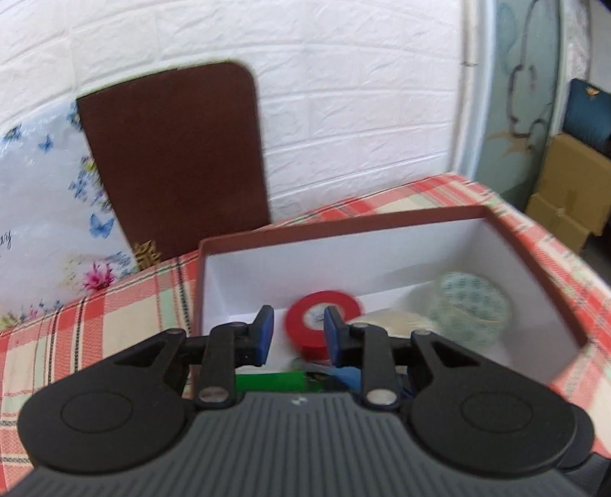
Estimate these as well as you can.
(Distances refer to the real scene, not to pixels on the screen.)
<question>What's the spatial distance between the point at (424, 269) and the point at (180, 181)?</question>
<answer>0.30 m</answer>
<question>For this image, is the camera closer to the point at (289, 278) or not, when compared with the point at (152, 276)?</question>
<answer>yes</answer>
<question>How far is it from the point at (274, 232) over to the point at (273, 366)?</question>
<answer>0.12 m</answer>
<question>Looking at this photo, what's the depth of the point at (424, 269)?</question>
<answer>0.29 m</answer>
